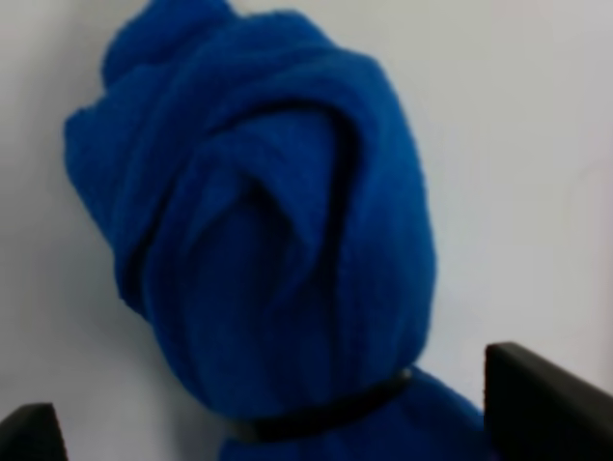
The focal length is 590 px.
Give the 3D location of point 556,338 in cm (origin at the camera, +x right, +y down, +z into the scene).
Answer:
(6.9, 3.0, 16.4)

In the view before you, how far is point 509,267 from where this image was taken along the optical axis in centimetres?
16.1

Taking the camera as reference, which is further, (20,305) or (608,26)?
(608,26)

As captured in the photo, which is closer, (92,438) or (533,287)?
(92,438)

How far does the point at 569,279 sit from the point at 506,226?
0.077 ft

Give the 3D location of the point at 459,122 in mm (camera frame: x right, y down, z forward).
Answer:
(41, -29, 159)

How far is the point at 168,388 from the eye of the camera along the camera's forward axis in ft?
0.444

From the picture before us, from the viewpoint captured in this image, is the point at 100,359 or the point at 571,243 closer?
the point at 100,359

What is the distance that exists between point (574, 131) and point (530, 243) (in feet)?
0.110

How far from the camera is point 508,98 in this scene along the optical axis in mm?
161

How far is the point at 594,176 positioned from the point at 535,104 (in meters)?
0.026

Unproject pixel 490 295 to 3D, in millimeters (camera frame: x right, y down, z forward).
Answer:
(50, 17, 160)

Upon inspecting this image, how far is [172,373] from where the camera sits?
0.135m

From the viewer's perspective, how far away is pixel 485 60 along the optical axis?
15.9cm

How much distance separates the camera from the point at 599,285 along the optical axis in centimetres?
16.5

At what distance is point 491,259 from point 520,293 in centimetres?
1.3

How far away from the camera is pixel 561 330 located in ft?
0.540

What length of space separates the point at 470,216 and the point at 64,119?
0.340 feet

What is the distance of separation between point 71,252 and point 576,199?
0.431ft

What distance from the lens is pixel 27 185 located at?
0.127 metres

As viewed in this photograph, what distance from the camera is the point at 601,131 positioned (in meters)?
0.166
